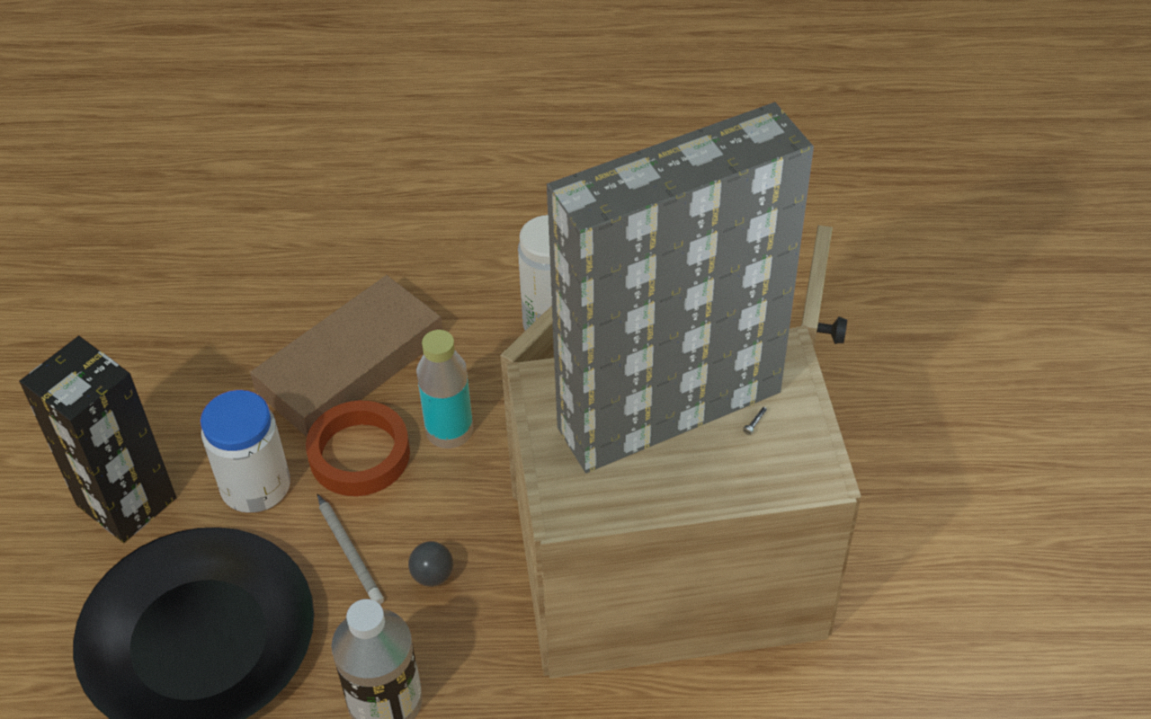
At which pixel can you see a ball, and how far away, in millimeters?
(431,563), 1472 millimeters

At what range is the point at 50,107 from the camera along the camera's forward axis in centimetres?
194.4

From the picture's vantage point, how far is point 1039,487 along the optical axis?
5.124ft

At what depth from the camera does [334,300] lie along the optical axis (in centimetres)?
173.5

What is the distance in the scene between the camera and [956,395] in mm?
1636

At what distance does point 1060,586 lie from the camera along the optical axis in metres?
1.490

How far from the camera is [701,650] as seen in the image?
1.440 m

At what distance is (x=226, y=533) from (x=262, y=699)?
0.184 meters

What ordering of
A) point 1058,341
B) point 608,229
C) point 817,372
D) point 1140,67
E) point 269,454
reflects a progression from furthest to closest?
point 1140,67, point 1058,341, point 269,454, point 817,372, point 608,229

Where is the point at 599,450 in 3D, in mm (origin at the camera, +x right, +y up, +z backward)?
(19, -74, -1292)

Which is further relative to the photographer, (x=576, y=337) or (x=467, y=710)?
(x=467, y=710)

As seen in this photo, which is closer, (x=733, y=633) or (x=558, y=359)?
(x=558, y=359)

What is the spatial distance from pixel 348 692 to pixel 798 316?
2.125ft

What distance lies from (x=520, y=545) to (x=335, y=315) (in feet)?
1.092

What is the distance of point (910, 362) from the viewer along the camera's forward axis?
1.665 meters

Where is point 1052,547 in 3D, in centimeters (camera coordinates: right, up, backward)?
(45.7, -18.0, -151.7)

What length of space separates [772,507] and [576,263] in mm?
296

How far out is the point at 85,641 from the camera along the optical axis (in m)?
1.448

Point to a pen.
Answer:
(350, 551)
